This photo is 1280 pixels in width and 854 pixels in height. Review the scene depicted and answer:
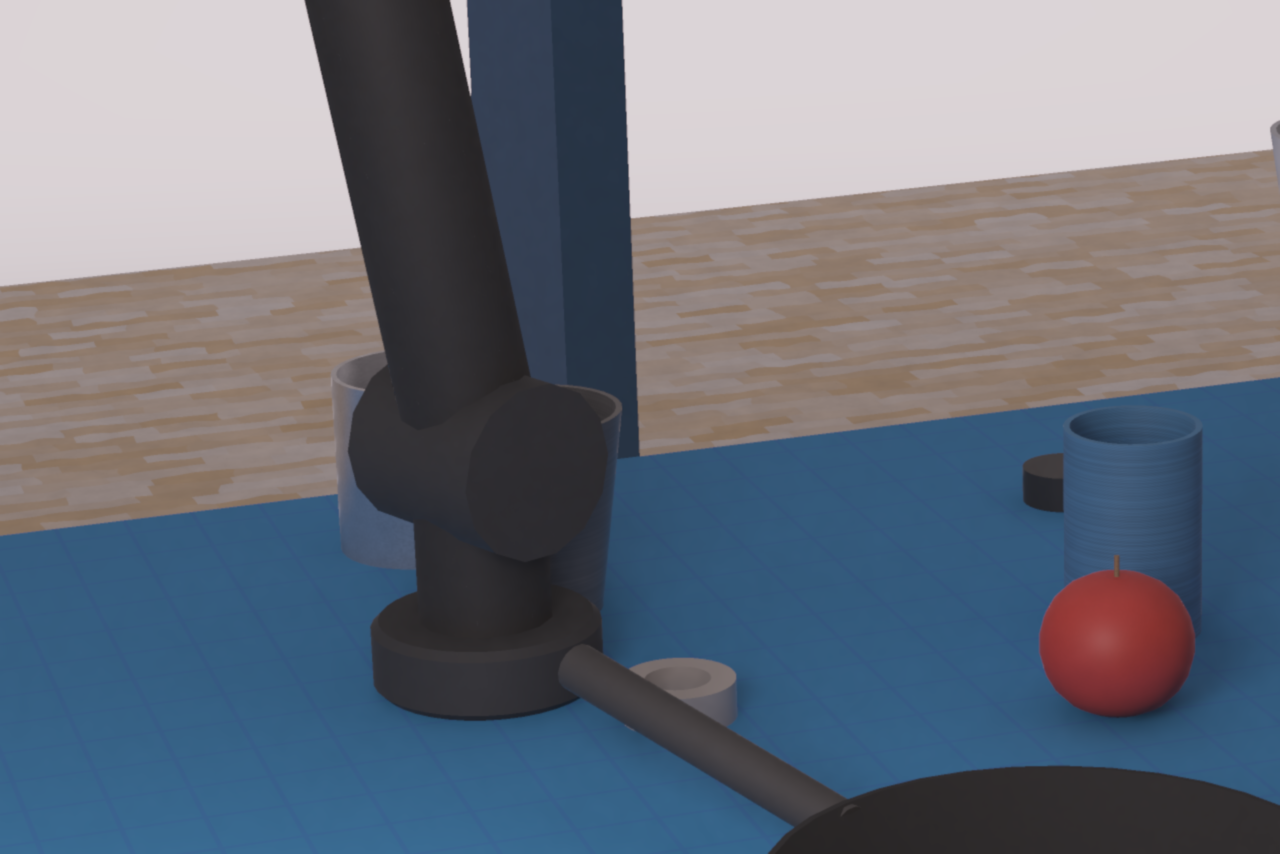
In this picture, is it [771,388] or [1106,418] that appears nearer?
[1106,418]

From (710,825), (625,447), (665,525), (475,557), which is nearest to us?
(710,825)

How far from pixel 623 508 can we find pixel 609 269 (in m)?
2.285

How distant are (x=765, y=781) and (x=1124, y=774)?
153 mm

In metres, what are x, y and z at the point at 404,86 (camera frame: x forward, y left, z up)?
(1.845, 0.107, 0.155)

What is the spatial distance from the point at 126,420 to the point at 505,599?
3.825m

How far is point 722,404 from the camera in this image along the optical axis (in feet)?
18.634

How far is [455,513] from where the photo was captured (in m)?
1.909

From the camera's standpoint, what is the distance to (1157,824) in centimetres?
171.8

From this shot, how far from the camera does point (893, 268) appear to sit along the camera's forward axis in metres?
6.354

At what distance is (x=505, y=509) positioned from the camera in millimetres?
1912

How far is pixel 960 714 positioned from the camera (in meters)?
1.924

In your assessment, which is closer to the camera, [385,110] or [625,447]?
[385,110]

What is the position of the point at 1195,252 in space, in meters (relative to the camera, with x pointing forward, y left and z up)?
(6.381, -0.875, 0.275)

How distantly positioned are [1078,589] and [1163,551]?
9.9 cm

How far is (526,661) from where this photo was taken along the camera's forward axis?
1930 millimetres

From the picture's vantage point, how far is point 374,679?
197.5 centimetres
